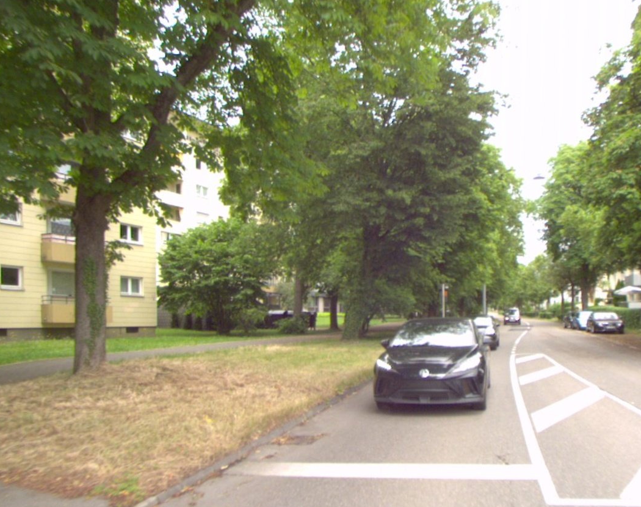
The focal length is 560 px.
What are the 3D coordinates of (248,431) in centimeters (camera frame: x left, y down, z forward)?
(89, 230, 699)

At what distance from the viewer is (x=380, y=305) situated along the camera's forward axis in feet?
82.6

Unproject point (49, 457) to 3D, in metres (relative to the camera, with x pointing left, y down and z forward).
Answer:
(2.81, 2.15, 5.83)

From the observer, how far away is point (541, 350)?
817 inches

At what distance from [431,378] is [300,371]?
16.2ft

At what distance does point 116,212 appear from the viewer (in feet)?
36.1

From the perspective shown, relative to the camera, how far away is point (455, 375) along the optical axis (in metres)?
8.66

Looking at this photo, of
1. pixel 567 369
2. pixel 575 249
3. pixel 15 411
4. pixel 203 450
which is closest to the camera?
pixel 203 450

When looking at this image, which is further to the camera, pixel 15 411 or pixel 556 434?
pixel 15 411

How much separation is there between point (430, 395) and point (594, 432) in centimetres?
245

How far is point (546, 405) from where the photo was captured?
30.1ft

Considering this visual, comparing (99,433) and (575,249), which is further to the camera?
(575,249)

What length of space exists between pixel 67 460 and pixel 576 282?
2385 inches

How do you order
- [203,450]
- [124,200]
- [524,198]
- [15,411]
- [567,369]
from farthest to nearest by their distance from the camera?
[524,198] → [567,369] → [124,200] → [15,411] → [203,450]

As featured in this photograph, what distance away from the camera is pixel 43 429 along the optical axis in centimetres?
696

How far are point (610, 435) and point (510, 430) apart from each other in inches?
50.9

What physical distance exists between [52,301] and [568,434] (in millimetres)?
23607

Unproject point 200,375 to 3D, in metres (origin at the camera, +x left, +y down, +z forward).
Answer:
(2.49, 2.64, 11.80)

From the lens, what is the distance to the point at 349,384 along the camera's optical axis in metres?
11.5

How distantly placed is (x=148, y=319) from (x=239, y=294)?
4877 mm

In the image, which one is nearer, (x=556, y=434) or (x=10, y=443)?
(x=10, y=443)

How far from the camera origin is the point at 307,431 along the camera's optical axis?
8.08 metres

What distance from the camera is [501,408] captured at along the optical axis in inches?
356
